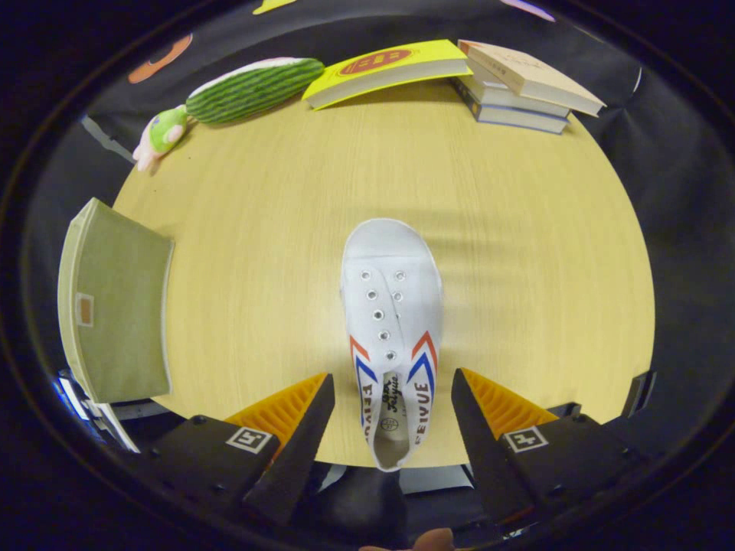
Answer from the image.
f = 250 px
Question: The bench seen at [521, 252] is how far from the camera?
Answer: 0.236m

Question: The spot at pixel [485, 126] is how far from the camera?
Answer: 0.298m

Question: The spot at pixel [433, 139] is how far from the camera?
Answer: 0.296m

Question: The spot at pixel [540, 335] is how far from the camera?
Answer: 0.208m

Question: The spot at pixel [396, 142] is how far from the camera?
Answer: 0.300m

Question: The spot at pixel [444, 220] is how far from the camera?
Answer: 0.256m

